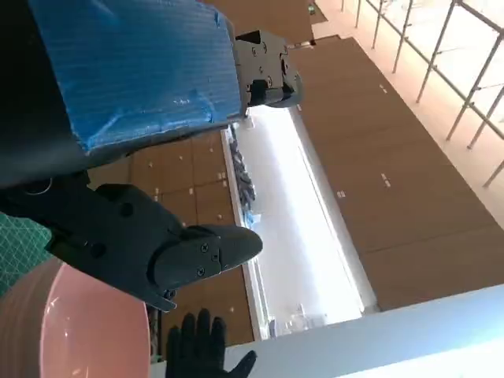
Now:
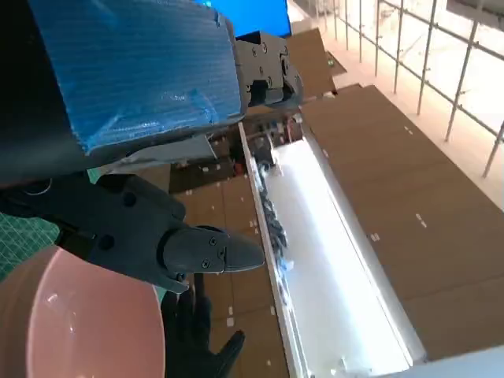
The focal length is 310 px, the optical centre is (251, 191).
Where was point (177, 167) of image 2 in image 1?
hidden
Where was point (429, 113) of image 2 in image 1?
[404, 71]
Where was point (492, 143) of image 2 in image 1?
[460, 107]
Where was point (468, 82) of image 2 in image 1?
[446, 42]
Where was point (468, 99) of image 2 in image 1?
[444, 60]
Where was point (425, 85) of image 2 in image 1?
[404, 42]
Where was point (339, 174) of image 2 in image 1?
[310, 129]
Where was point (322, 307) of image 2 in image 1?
[286, 259]
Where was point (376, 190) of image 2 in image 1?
[346, 148]
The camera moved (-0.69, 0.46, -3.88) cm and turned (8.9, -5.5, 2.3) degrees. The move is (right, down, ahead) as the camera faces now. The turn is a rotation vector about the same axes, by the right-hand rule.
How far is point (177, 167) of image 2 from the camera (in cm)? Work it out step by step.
Same point in image 1: hidden, so can't triangulate
Estimated depth ≈ 312.7 cm
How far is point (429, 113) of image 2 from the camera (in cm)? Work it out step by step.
Same point in image 1: (404, 71)
Lens distortion: small
Without the rotation = (404, 71) rotated by (-8.9, 5.5, -2.3) degrees = (430, 112)
Shift in x = 430 − 429 = 1 px, too small to triangulate
Estimated depth ≈ 332.9 cm
